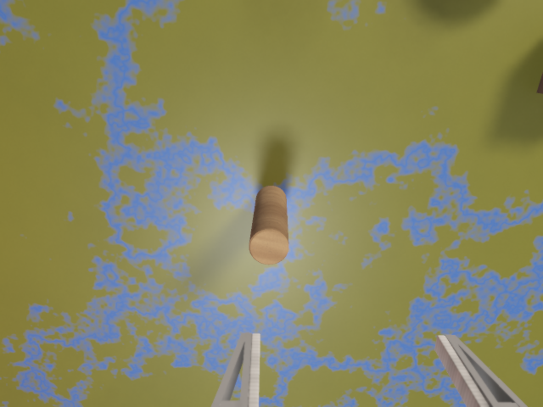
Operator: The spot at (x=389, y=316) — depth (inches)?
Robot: 11.8 inches.
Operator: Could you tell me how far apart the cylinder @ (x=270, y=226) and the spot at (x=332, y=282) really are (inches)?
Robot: 4.2 inches.
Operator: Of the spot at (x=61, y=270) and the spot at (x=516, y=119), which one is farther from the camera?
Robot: The spot at (x=61, y=270).
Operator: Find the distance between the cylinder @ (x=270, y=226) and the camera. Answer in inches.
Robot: 8.0 inches.
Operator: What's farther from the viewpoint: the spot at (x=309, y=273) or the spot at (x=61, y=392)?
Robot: The spot at (x=61, y=392).
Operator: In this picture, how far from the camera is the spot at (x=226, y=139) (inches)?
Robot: 9.9 inches.
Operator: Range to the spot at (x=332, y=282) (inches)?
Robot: 11.4 inches.
